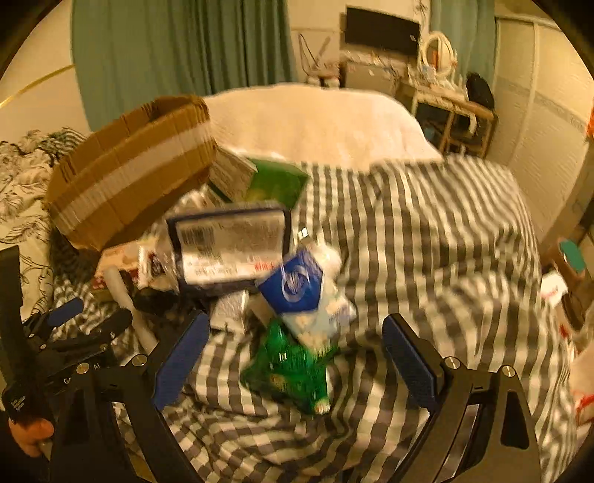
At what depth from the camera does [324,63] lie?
5.444 ft

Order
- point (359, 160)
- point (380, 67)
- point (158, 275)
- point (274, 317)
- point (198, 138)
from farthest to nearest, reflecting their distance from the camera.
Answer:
1. point (380, 67)
2. point (359, 160)
3. point (198, 138)
4. point (158, 275)
5. point (274, 317)

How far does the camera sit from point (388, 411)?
0.116m

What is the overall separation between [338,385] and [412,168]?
29.8 centimetres

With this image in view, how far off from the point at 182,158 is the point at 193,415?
0.321m

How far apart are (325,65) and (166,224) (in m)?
2.240

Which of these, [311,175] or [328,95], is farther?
[328,95]

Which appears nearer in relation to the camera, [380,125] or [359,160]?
[359,160]

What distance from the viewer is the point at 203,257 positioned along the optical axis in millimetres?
208

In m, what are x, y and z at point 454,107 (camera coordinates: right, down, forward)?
(1.141, -1.024, 1.123)

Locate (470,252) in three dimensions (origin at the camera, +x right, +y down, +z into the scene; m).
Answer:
(0.166, 0.003, 0.173)

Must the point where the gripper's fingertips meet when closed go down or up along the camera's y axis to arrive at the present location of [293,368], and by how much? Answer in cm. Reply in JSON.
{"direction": "down", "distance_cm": 5.0}

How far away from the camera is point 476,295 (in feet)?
0.425

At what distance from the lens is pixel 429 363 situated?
68 millimetres

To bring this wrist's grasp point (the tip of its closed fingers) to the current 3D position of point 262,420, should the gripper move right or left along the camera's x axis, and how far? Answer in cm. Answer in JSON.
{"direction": "left", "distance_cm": 2.8}

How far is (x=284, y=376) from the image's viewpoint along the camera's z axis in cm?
14.8

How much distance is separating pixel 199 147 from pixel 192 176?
0.155 ft

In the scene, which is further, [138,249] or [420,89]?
[420,89]

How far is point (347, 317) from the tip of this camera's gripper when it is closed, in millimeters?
68

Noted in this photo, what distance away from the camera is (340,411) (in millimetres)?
133

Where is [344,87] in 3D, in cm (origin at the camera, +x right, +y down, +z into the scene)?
(40.6, -137.5, 157.4)

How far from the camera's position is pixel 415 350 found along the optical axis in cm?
7.8

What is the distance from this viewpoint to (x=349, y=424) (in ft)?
0.392

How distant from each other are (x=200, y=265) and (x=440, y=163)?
34.0 cm

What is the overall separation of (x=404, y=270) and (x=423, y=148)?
1.466ft

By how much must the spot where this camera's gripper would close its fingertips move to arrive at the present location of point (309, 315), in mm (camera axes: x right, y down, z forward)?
(9, 16, 47)

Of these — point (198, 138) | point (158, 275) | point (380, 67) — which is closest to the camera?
point (158, 275)
